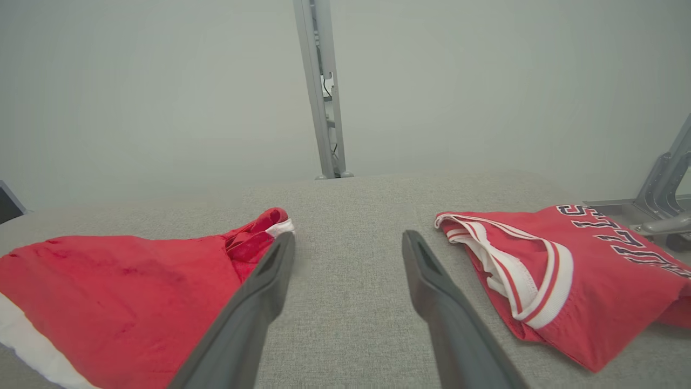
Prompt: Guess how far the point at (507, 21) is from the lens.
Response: 0.584 m.

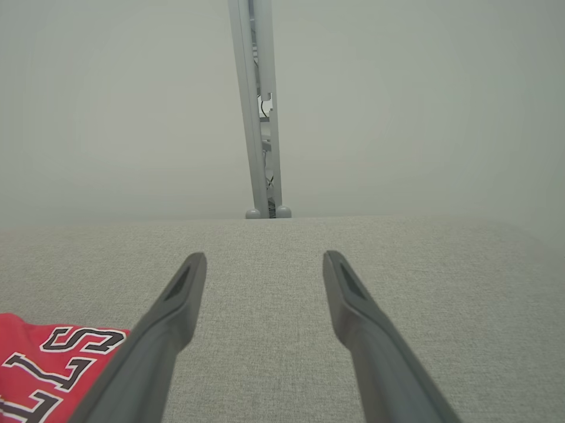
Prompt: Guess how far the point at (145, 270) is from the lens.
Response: 0.323 m.

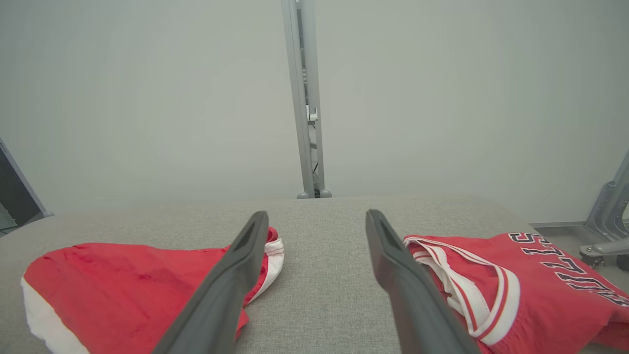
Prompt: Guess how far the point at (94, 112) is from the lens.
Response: 0.713 m.

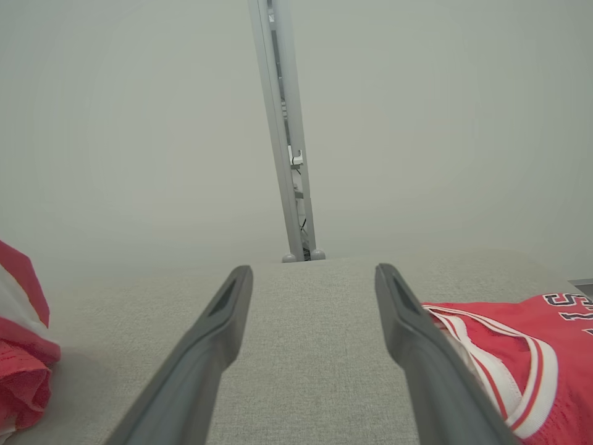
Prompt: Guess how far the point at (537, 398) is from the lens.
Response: 0.197 m.

